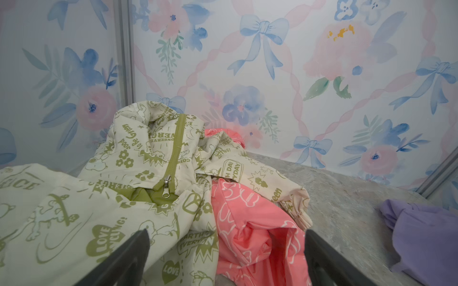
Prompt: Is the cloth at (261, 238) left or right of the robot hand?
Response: right

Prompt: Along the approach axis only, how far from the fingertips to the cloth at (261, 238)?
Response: 7.7cm

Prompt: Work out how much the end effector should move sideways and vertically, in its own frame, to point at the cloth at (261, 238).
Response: right 5.0cm; down 11.0cm

